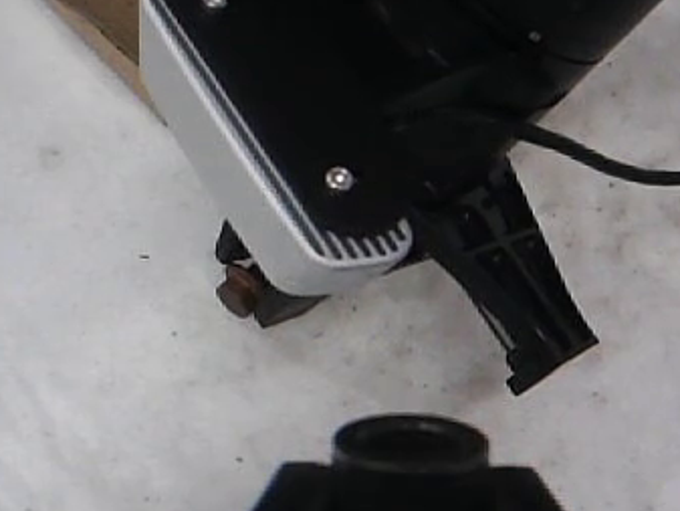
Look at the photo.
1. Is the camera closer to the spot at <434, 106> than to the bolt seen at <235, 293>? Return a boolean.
True
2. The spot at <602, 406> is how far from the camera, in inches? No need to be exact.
13 in.
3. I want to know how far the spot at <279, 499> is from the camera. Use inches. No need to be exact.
4 in.
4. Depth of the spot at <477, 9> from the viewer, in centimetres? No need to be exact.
22 cm.
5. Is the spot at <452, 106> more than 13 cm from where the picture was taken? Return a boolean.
True
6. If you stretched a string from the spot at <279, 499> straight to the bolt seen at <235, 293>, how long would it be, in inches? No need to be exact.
9 in.
